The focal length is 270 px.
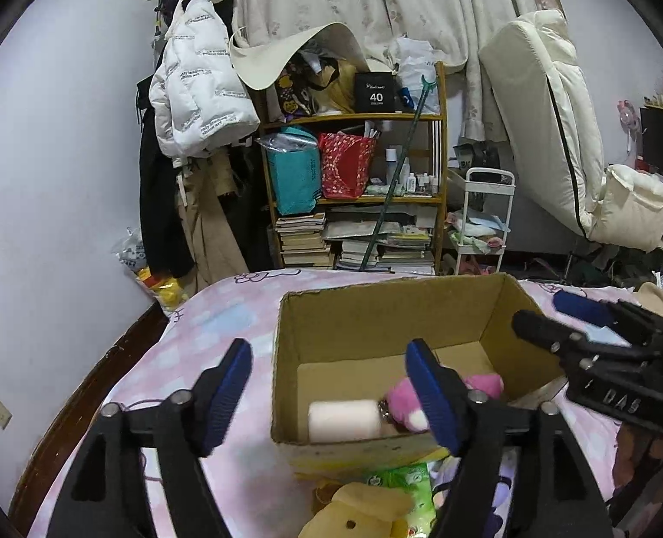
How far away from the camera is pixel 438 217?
100.8 centimetres

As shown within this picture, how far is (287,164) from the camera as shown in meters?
0.875

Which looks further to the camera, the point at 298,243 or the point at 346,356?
the point at 298,243

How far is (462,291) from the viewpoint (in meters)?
0.256

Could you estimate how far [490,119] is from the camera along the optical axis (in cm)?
87.4

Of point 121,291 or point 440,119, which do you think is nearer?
point 440,119

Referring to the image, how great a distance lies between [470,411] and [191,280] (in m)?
1.100

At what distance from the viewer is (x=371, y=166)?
3.520 ft

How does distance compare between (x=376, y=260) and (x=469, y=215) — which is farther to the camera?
(x=376, y=260)

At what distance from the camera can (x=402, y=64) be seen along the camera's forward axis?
2.417 feet

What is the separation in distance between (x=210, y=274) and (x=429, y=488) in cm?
108.7

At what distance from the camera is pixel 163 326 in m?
1.078

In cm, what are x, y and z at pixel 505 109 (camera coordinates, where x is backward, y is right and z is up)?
(-75.3, 69.1, 63.7)

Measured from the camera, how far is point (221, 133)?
62.9cm

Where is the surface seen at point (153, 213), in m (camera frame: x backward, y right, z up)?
(-0.795, -0.637, 0.204)

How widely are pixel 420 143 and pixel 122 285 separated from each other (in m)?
1.431

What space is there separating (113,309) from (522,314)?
1237mm
